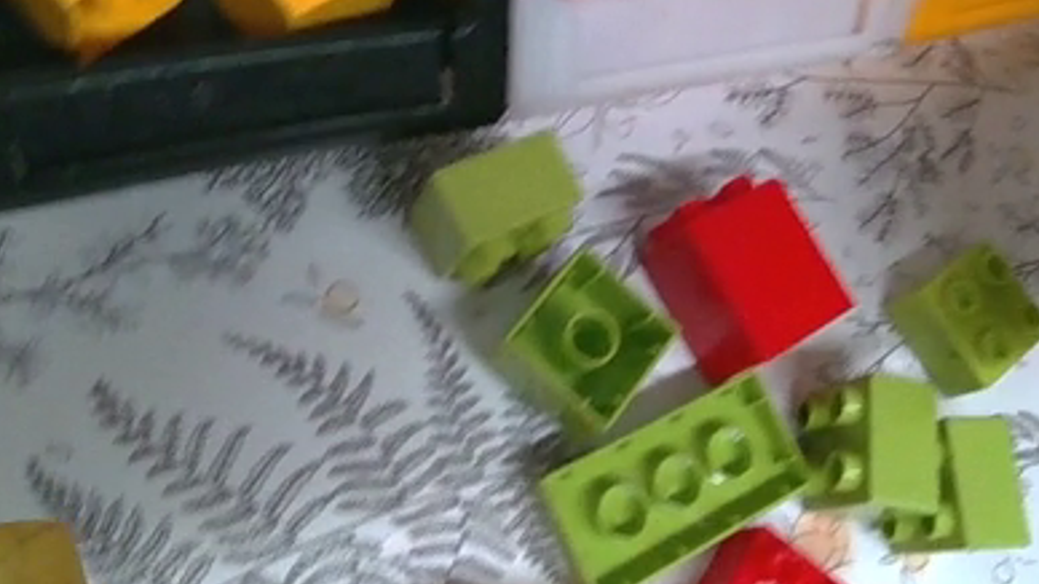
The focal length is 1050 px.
Is the black bin at (22,127) nearer to the camera than the green brick at (654,499), or the other way round? -> the black bin
Wider than 0.06 metres? I mean the green brick at (654,499). Return a boolean. -> false
